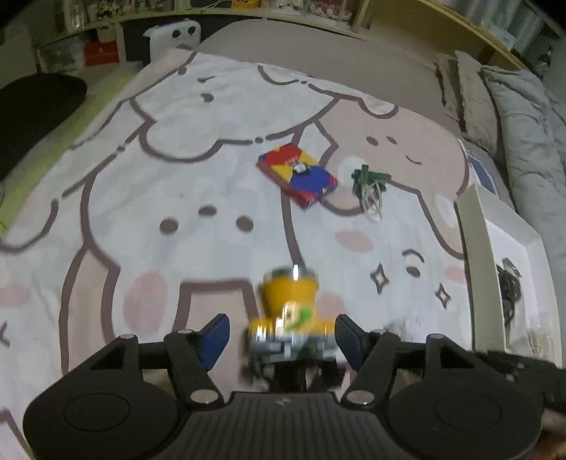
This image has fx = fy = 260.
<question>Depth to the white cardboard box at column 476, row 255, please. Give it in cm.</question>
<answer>30.2cm.</answer>
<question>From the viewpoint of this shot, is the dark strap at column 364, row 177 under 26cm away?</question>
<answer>No.</answer>
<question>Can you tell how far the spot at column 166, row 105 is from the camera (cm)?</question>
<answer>34.3cm.</answer>
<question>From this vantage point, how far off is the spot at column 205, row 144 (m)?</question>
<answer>0.324m.</answer>
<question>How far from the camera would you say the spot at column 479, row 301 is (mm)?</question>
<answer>276mm.</answer>
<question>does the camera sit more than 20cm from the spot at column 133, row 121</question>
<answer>Yes.</answer>
